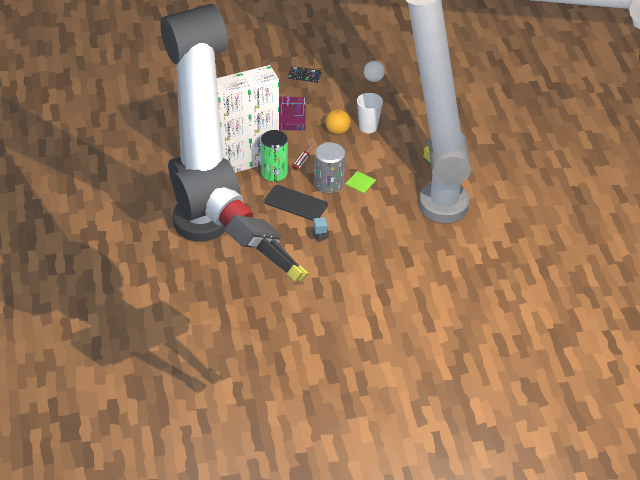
The distance from the camera to the ball at pixel <374, 71> is 3.7 m.
The surface at <30, 349> has a depth from the camera of 3.0 m.
Along the camera's viewing axis, the surface at <420, 201> is 3.3 m out.
Looking through the camera, the cup at pixel <369, 111> is about 3.5 m away.
Out of the surface at <379, 63> and the surface at <182, 356>, closest to the camera is the surface at <182, 356>.
A straight line from the cup at pixel <369, 111> to the ball at pixel <374, 71> would be 0.2 m long.
